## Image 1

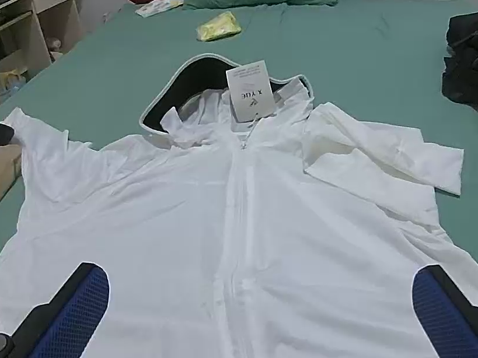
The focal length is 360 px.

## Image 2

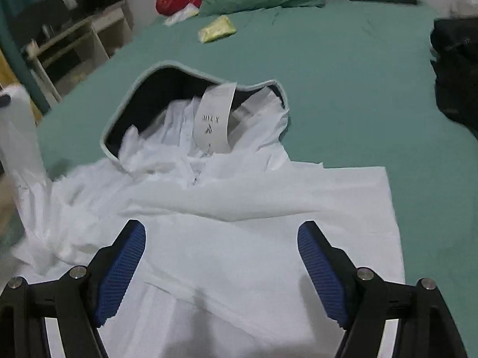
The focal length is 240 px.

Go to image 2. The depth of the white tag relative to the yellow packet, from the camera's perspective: closer.
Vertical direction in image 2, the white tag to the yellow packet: up.
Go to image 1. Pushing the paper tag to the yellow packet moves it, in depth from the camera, farther
